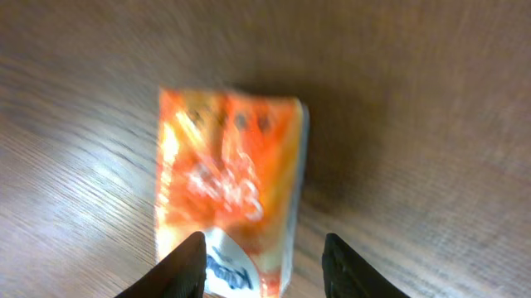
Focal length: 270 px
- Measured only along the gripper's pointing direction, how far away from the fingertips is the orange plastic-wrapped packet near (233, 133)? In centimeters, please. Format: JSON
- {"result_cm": 1.0}
